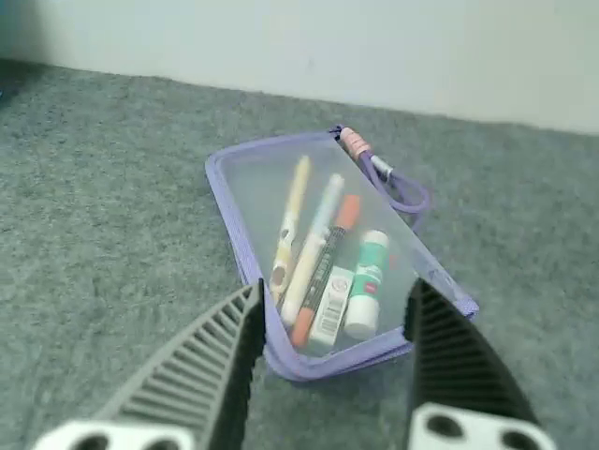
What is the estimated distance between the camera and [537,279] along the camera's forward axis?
0.337 metres

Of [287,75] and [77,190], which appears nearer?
[77,190]

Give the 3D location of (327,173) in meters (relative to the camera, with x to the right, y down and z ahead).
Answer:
(0.026, -0.045, 0.370)

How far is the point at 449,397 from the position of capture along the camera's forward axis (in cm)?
8.4

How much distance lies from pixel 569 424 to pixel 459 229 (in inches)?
6.40

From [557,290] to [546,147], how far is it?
8.93 inches

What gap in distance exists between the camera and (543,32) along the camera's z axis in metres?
0.444

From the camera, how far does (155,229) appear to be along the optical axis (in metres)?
0.309

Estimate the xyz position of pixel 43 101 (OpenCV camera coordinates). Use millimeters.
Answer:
(-234, -114, 391)

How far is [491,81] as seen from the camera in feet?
1.575

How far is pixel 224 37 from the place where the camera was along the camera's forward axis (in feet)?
1.404

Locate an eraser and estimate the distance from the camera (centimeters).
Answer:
[331,310], 26.7 centimeters

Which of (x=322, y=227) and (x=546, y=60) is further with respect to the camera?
(x=546, y=60)

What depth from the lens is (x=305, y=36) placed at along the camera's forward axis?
17.03 inches

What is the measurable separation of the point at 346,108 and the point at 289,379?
0.328m

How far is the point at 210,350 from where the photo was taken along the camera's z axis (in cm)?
10.0

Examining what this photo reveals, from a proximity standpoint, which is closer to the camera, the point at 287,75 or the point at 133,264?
the point at 133,264

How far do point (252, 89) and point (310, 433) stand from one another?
0.361 metres
